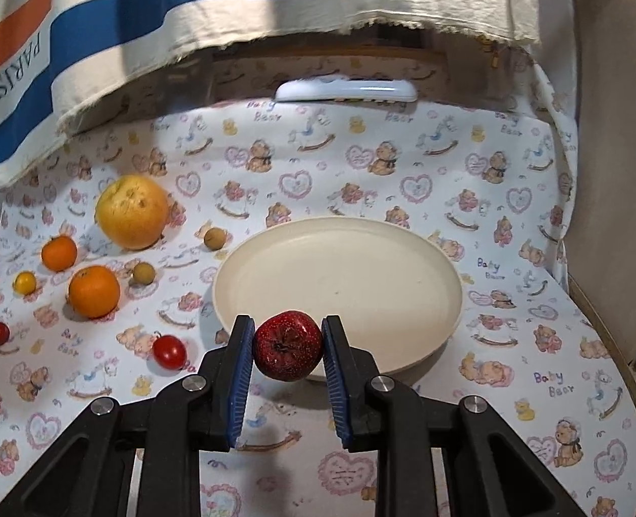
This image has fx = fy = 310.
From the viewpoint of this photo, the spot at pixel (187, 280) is 27.6 cm away.
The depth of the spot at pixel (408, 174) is 31.2 cm.
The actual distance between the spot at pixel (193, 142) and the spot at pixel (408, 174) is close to 23.8 cm.
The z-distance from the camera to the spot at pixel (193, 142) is 30.6 cm.
